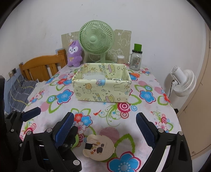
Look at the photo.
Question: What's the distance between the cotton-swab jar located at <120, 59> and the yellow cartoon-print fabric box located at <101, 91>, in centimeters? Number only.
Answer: 39.5

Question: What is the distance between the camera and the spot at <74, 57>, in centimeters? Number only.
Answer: 55.6

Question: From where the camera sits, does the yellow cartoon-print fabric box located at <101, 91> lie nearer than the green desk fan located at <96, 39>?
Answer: Yes.

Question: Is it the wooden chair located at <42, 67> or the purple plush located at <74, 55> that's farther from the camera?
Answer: wooden chair

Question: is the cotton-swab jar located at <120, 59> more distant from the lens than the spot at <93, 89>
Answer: Yes.

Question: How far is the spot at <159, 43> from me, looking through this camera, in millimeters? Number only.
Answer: 490

